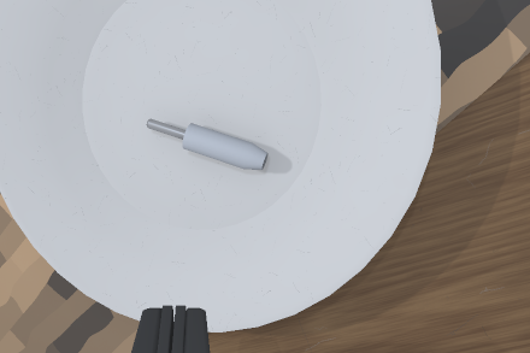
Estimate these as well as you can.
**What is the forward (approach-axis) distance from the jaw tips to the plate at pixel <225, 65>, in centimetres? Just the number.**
11.6

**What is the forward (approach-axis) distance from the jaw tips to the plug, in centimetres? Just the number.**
9.4

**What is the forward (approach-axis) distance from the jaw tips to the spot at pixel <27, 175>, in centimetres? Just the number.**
10.7

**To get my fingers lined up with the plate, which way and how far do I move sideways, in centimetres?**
right by 1.4

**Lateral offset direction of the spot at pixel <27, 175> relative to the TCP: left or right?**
left

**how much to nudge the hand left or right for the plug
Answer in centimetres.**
right by 1.0

